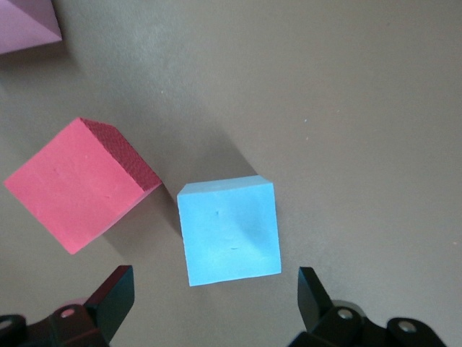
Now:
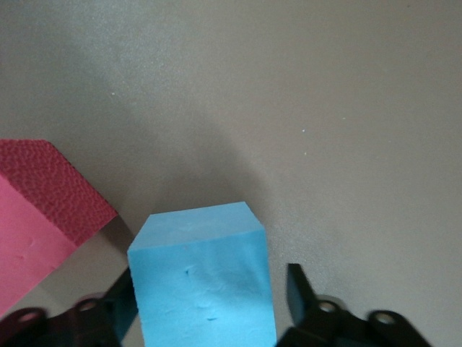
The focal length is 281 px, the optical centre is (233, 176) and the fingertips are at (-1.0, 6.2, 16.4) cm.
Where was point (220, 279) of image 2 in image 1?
[241, 219]
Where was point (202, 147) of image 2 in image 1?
[227, 132]
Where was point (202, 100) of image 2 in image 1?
[227, 96]
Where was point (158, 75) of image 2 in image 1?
[195, 78]
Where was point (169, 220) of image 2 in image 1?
[201, 184]
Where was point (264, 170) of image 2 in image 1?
[274, 151]
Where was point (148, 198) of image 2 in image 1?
[185, 171]
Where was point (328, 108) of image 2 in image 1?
[325, 102]
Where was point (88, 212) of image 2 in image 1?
[145, 175]
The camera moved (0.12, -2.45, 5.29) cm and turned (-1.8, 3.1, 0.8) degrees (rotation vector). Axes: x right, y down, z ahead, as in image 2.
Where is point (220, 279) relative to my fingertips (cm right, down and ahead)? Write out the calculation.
Same point in image 1: (241, 219)
Lens distortion: small
Without the rotation = (241, 219) rotated by (1.8, -3.1, -0.8) degrees = (226, 210)
Parallax in y = 210 − 279 = -69 px
Pixels from centre = 210 − 176 = 34 px
Depth = (focal length × move down − pixels from centre × move ahead) / parallax = (281 × (-2.45) − 34 × 5.29) / (-69) = (-688.45 − 179.86) / (-69) = -868.31 / (-69) = 12.6 cm
Right of the camera = (x − centre x) × depth / focal length = (220 − 233) × 12.6 / 281 = -0.6 cm
Down from the camera = (y − centre y) × depth / focal length = (279 − 176) × 12.6 / 281 = 4.6 cm
Offset = (right, down, depth) − fingertips = (-0.6, 4.6, 12.6) − (-1.0, 6.2, 16.4) = (0.4, -1.6, -3.8) cm
Would the fingertips close on that exact spot? no
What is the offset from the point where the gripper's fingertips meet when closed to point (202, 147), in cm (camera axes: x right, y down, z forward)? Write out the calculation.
Same point in image 1: (227, 132)
Lens distortion: small
Without the rotation = (227, 132) rotated by (1.8, -3.1, -0.8) degrees = (211, 123)
Parallax in y = 123 − 147 = -24 px
Pixels from centre = 123 − 176 = -53 px
Depth = (focal length × move down − pixels from centre × move ahead) / parallax = (281 × (-2.45) − (-53) × 5.29) / (-24) = (-688.45 − (-280.37)) / (-24) = -408.08 / (-24) = 17.0 cm
Right of the camera = (x − centre x) × depth / focal length = (202 − 233) × 17.0 / 281 = -1.9 cm
Down from the camera = (y − centre y) × depth / focal length = (147 − 176) × 17.0 / 281 = -1.8 cm
Offset = (right, down, depth) − fingertips = (-1.9, -1.8, 17.0) − (-1.0, 6.2, 16.4) = (-0.9, -8.0, 0.6) cm
Would the fingertips close on that exact spot? no
